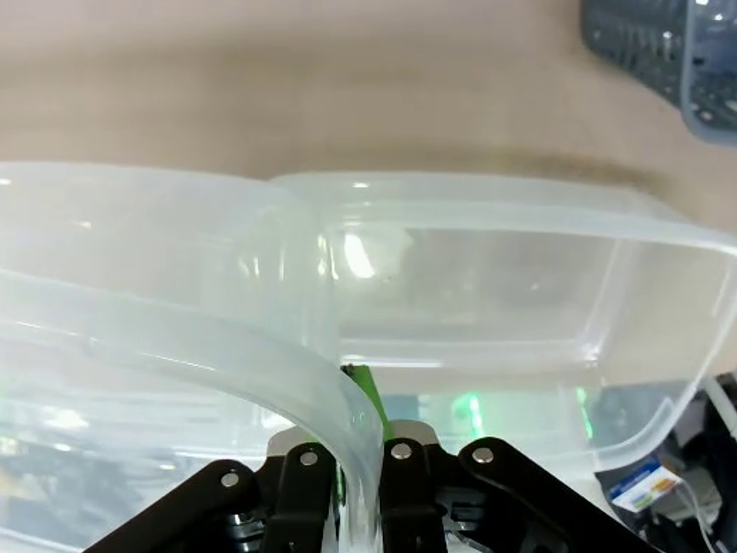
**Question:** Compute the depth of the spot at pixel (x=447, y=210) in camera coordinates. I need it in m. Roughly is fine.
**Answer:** I'd estimate 0.24m.

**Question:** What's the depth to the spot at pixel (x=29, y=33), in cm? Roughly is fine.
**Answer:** It's 24cm away.

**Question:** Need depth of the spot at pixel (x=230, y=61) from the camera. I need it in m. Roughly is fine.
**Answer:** 0.27m from the camera.

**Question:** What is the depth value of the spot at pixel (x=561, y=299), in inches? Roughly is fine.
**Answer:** Around 15in.

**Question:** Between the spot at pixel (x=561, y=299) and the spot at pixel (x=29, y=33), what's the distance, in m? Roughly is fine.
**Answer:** About 0.42m, straight-line.

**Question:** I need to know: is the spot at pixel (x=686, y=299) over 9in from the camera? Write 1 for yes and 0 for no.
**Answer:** 1

